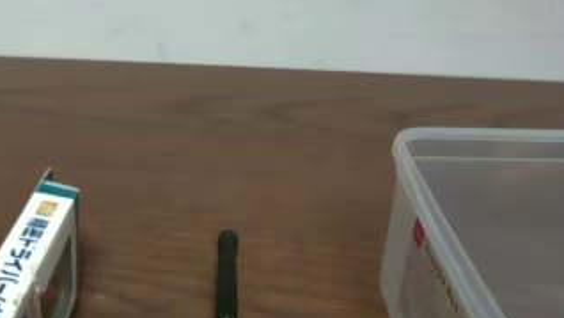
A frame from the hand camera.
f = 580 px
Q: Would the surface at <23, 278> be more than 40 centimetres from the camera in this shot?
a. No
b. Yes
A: a.
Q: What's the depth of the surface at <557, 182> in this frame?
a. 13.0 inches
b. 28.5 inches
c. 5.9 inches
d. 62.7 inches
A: a.
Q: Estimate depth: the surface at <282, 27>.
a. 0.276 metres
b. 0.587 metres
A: b.
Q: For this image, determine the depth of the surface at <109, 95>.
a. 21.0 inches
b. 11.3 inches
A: a.
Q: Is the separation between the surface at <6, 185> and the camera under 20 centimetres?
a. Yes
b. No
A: b.
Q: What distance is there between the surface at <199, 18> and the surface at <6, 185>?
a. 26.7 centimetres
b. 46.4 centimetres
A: a.
